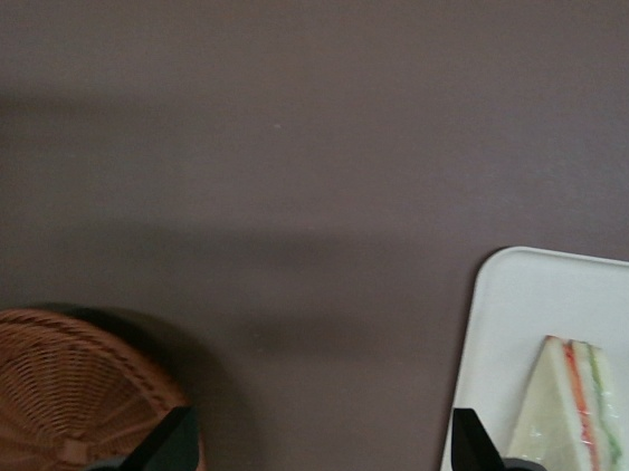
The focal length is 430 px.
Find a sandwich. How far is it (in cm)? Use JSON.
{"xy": [574, 406], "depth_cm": 34.8}
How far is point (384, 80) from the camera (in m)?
0.35
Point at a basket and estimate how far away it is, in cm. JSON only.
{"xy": [79, 402], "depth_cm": 40.1}
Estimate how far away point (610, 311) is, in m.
0.35
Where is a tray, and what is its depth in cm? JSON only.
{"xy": [626, 301], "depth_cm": 35.1}
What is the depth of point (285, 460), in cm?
40.6
